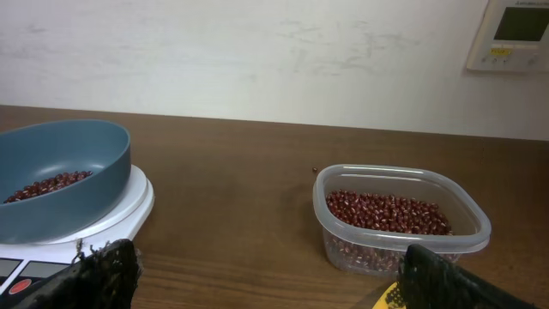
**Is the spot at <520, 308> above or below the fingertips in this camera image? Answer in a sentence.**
In the camera image, the spot at <520, 308> is below the fingertips.

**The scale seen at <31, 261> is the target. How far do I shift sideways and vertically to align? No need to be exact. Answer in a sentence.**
To point right at the scale seen at <31, 261>, I need to shift 0.23 meters to the left and 0.13 meters down.

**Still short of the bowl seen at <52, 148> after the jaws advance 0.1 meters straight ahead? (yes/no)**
yes

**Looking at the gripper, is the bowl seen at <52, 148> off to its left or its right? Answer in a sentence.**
The bowl seen at <52, 148> is positioned to the gripper's left.

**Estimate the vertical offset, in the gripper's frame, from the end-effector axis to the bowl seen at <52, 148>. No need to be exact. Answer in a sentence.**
For the arm to point straight at the bowl seen at <52, 148>, its up/down shift in the gripper's own frame is 0.07 meters down.

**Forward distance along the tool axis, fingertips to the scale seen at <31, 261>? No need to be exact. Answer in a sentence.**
Measured along the approach axis, the fingertips are short of the scale seen at <31, 261> by 0.12 meters.

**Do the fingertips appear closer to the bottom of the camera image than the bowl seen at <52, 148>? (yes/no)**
Yes.

